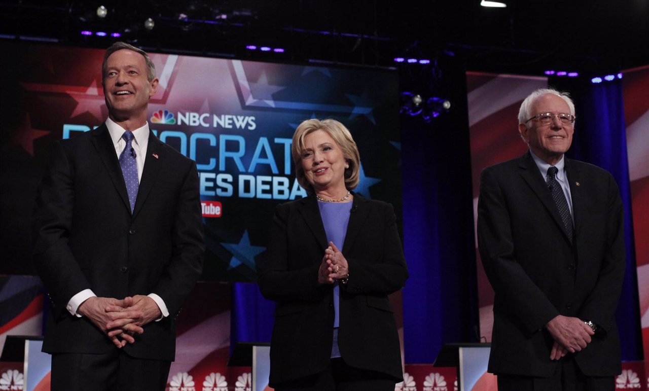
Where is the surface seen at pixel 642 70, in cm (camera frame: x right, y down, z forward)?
(315, -124, 737)

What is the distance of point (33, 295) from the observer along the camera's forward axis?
6.65 m

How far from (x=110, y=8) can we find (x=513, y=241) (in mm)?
4561

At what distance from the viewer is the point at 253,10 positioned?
22.0 ft

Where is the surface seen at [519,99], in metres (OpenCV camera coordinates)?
(2.01, -0.99, 7.65)

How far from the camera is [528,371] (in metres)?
2.61

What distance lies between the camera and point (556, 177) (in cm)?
294

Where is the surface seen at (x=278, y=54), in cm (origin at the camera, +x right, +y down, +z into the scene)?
(-44, -135, 710)

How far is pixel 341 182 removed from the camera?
9.48 ft

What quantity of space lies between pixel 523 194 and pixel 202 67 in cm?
383

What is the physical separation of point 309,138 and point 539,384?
123cm

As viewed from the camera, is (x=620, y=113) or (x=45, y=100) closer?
(x=45, y=100)

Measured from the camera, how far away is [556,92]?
3.05 m

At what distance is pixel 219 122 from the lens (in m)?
6.05

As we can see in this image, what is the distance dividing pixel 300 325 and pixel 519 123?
4.24 ft

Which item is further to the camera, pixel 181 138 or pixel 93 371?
pixel 181 138

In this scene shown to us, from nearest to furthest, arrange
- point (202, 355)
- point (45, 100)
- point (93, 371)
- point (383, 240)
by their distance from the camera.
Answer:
point (93, 371) → point (383, 240) → point (45, 100) → point (202, 355)

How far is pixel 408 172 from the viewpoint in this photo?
7.94 m

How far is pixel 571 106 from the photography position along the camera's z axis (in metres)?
3.03

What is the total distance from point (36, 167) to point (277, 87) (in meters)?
2.00

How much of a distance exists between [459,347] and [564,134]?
2008mm

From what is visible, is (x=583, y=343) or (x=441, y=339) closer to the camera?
(x=583, y=343)

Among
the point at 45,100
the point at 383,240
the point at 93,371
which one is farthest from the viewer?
the point at 45,100
